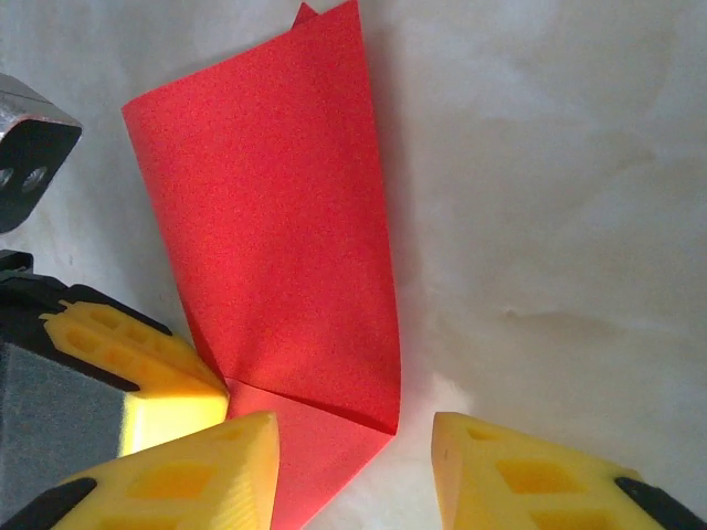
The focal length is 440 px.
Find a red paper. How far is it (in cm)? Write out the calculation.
Position in the image: (256, 148)
Edges: (239, 55), (365, 461)
Size in pixels = sqrt((365 - 239)^2 + (461 - 55)^2) = 425 px
True size: about 11.9 cm
Depth = focal length * true size / size in pixels = 440 * 11.9 / 425 = 12.3 cm
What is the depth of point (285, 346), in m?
0.13
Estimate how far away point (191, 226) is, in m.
0.15
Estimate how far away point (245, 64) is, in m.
0.12
